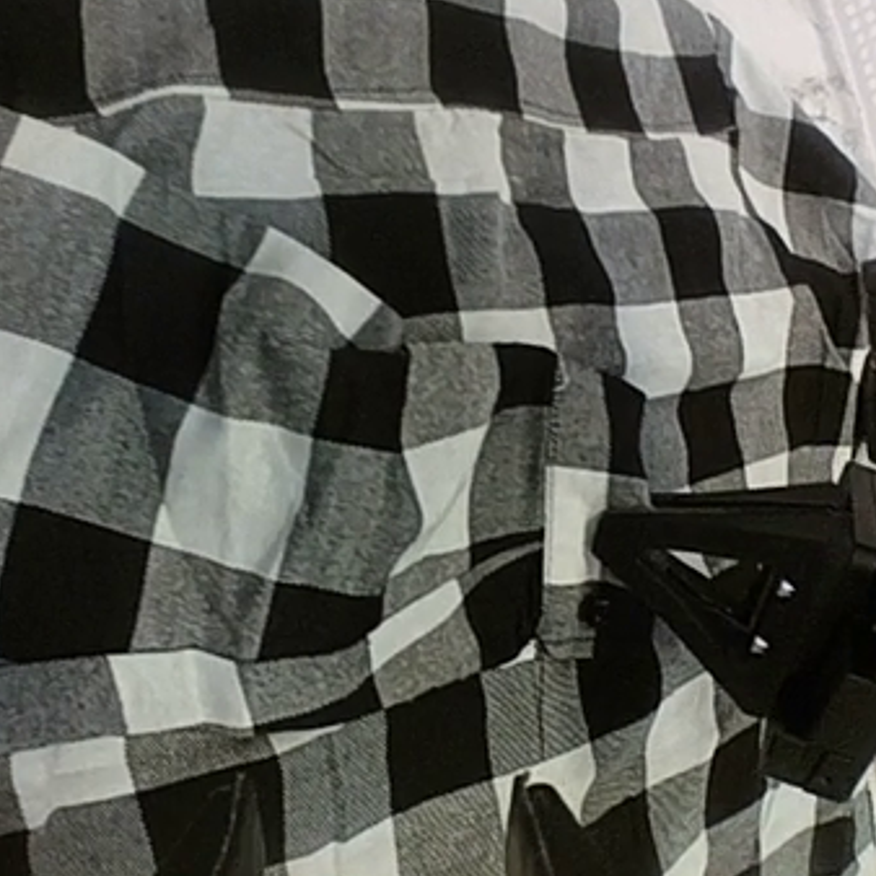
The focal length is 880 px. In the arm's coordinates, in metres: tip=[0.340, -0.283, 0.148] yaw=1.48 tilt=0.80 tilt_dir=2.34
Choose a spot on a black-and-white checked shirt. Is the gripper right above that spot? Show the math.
Black-and-white checked shirt: pixel (185, 244)
Going straight down, the gripper lands at: (105, 665)
Offset right in the image ≈ 0.024 m
Offset up in the image ≈ 0.106 m
Image right, in the arm's axes = (cos(yaw), sin(yaw)) = (cos(1.48), sin(1.48)) = (0.091, 0.996)
Image up, in the arm's axes = (-sin(yaw), cos(yaw)) = (-0.996, 0.091)
Move = offset right × image right + offset up × image up = 0.024 × (0.091, 0.996) + 0.106 × (-0.996, 0.091) = (-0.103, 0.034) m
Target = tip + move = (0.340, -0.283) + (-0.103, 0.034) = (0.237, -0.249) m
Length of the move = √((-0.103)² + 0.034²) = 0.108 m
Lined up (within 0.02 m)? 0.108 ≥ 0.02, so no
